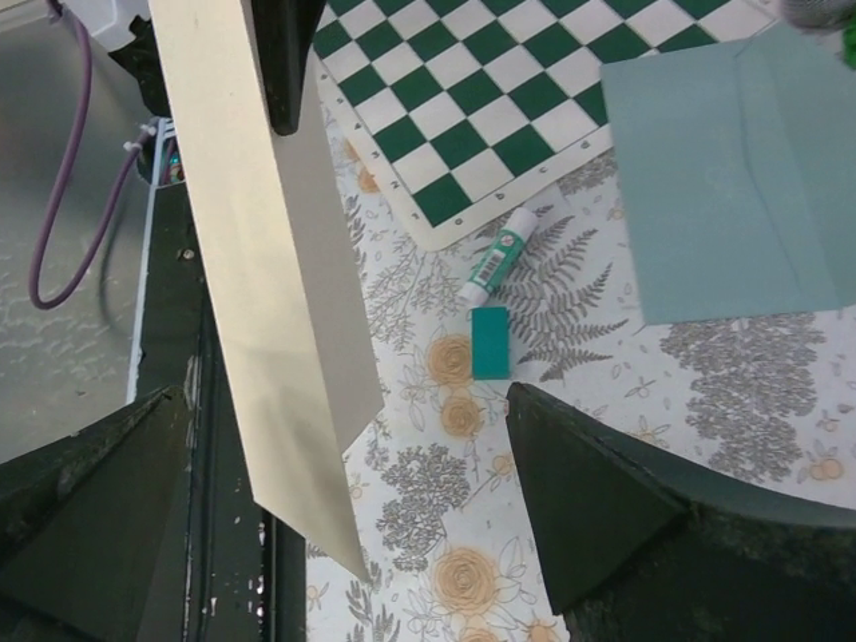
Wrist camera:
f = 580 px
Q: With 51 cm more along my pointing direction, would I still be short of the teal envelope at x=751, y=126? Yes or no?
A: no
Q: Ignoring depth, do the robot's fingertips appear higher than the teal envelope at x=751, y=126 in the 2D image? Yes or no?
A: no
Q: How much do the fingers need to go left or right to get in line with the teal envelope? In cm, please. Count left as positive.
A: -28.8
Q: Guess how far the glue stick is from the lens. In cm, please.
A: 41.5
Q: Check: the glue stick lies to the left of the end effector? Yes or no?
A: no
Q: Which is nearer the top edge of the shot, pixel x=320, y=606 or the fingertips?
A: the fingertips
